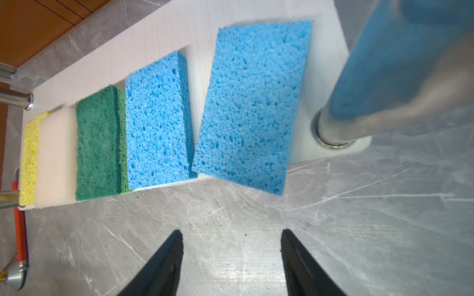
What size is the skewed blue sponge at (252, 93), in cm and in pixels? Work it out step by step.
Real size ~ 12.6 cm
Edges: (237, 183), (265, 24)
Apparent size = sqrt((265 - 237)**2 + (183 - 24)**2) = 161 px
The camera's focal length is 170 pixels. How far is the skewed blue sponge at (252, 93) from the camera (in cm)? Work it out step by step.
Depth = focal length * real size / apparent size = 170 * 12.6 / 161 = 13.3 cm
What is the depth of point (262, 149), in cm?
13.0
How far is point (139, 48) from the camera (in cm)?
21.2
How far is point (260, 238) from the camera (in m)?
0.196
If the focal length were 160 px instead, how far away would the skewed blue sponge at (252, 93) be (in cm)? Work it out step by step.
Depth = focal length * real size / apparent size = 160 * 12.6 / 161 = 12.5 cm
